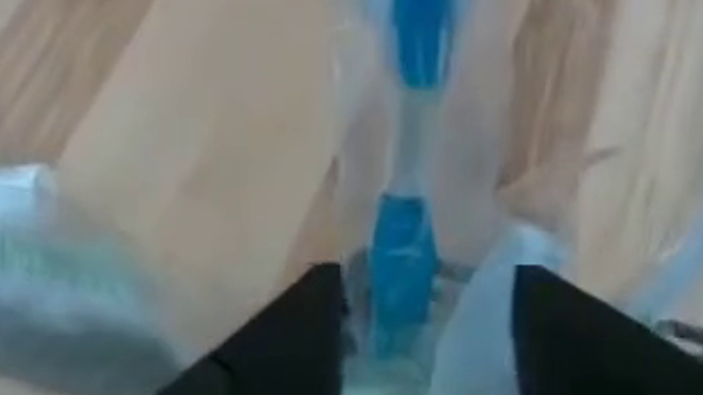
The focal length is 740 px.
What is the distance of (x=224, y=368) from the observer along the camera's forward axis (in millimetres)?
73

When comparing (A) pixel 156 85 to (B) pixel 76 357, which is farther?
(A) pixel 156 85

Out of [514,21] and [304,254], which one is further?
[514,21]

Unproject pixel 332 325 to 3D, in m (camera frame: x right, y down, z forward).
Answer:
(-0.002, 0.015, 0.087)

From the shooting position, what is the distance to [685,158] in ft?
0.84

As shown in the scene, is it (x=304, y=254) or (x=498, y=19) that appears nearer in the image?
(x=304, y=254)

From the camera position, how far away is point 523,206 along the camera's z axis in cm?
25.0

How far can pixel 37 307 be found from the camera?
0.24 metres

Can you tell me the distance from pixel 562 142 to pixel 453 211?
0.05m

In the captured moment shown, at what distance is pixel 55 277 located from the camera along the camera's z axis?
0.24 metres

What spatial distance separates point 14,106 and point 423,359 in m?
0.20

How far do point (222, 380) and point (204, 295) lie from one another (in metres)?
0.17

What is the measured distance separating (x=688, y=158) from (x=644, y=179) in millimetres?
18

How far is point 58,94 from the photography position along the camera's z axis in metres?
0.26

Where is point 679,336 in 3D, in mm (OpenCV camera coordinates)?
(105, 44, 236)

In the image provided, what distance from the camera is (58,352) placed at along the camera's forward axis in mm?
234

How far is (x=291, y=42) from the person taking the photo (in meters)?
0.27
